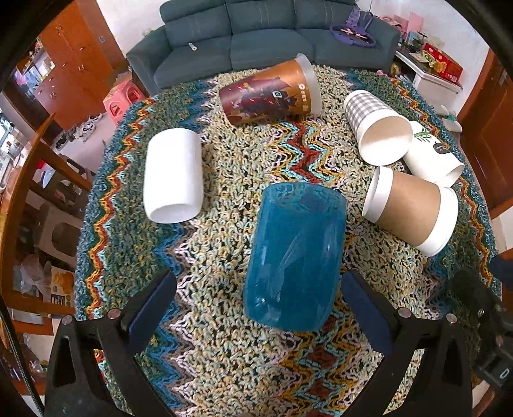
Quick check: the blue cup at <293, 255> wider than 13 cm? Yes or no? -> no
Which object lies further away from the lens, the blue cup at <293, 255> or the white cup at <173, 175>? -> The white cup is more distant.
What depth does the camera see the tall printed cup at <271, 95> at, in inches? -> About 7.5 in.
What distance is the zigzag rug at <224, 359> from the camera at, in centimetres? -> That's 14.3 cm.
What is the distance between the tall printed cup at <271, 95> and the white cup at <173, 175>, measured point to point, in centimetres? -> Roughly 13.7 cm in a straight line.
